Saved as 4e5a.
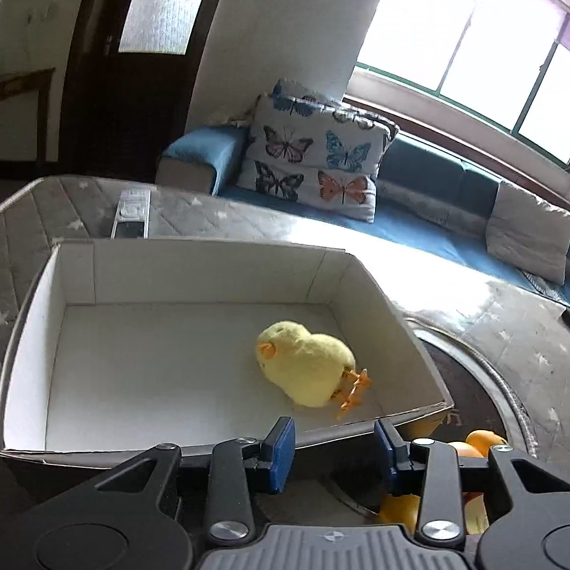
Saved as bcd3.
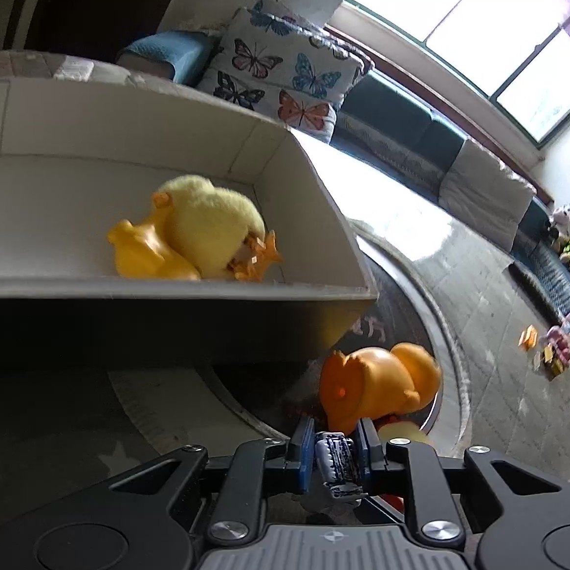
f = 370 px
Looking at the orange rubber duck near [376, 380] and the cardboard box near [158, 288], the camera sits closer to the cardboard box.
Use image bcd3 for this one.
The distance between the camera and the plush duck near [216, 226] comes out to one hundred eighty-seven millimetres.
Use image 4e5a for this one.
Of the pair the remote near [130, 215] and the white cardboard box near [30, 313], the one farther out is the remote.
